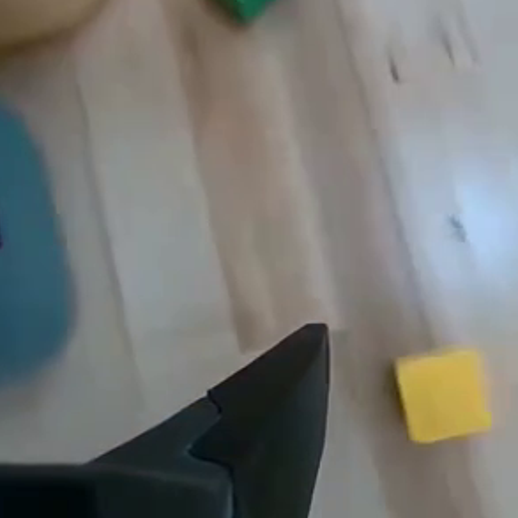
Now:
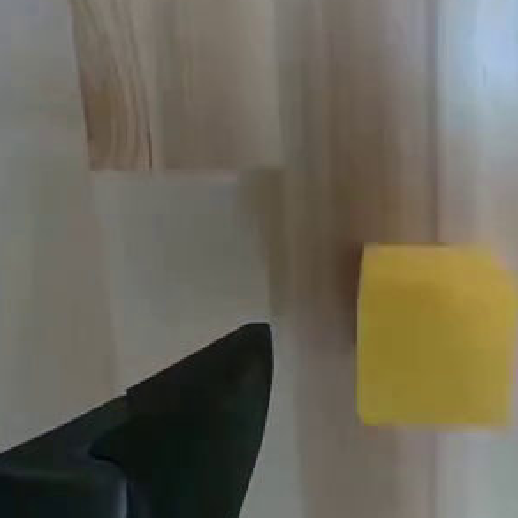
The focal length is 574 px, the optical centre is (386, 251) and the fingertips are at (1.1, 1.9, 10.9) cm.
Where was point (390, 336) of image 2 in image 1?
[419, 391]
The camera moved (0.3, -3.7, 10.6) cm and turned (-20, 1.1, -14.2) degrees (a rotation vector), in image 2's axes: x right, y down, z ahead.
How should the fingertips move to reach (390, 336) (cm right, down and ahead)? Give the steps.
Same point in image 1: (419, 391)
Lens distortion: small
With the camera's turn undone = (419, 391) rotated by (20, -1.1, 14.2) degrees = (397, 192)
Shift in y = 192 - 336 = -144 px
Pixels from centre = 192 - 251 = -59 px
Depth = (focal length × move down - pixels from centre × move ahead) / shift = (574 × (-3.7) - (-59) × 10.6) / (-144) = (-2123.8 - (-625.4)) / (-144) = -1498.4 / (-144) = 10.4 cm
Right of the camera = (x - centre x) × depth / focal length = (390 - 386) × 10.4 / 574 = 0.1 cm
Down from the camera = (y - centre y) × depth / focal length = (336 - 251) × 10.4 / 574 = 1.5 cm
Offset = (right, down, depth) - fingertips = (0.1, 1.5, 10.4) - (1.1, 1.9, 10.9) = (-1.0, -0.4, -0.5) cm
Would the fingertips close on that exact spot? yes
